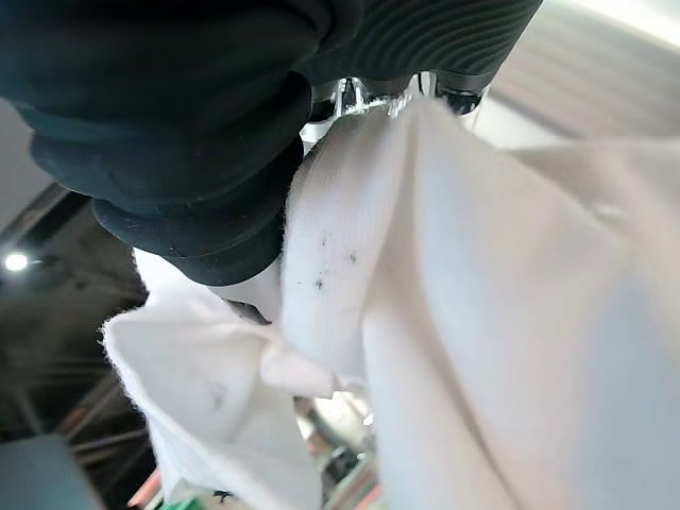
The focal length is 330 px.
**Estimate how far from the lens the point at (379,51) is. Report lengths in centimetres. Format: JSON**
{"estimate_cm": 8.6}

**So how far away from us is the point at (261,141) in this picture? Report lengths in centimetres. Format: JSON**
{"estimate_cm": 6.3}

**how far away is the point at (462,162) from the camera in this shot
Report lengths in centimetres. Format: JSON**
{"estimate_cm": 7.2}

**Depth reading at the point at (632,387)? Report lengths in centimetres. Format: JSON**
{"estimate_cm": 7.2}

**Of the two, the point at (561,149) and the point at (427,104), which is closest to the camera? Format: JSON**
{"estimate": "point at (427,104)"}

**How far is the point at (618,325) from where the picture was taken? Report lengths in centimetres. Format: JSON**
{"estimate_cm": 7.5}

